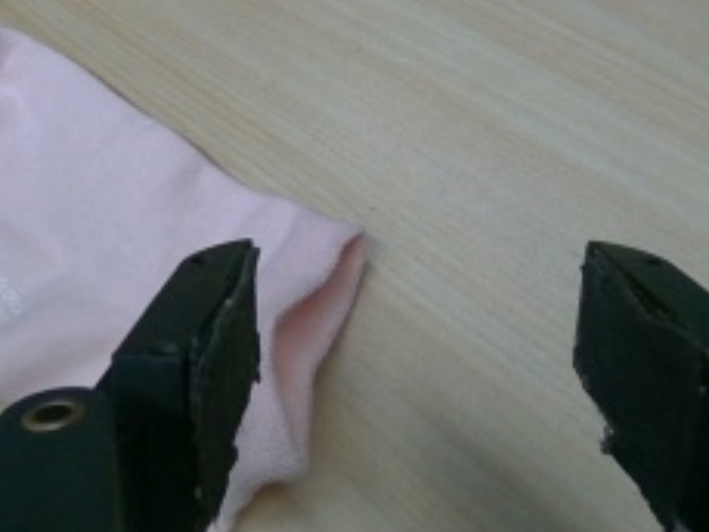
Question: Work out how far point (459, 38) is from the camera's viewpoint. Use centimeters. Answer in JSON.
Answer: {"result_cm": 19.1}

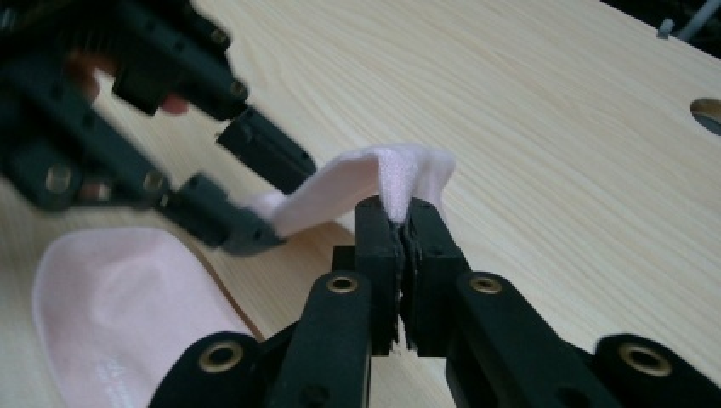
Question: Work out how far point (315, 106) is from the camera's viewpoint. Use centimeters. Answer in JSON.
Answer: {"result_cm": 28.3}

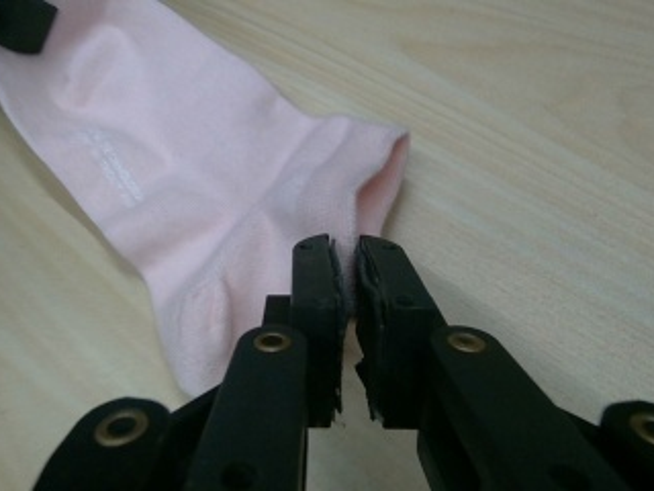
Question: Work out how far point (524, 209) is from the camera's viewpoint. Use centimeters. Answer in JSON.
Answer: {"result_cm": 13.7}

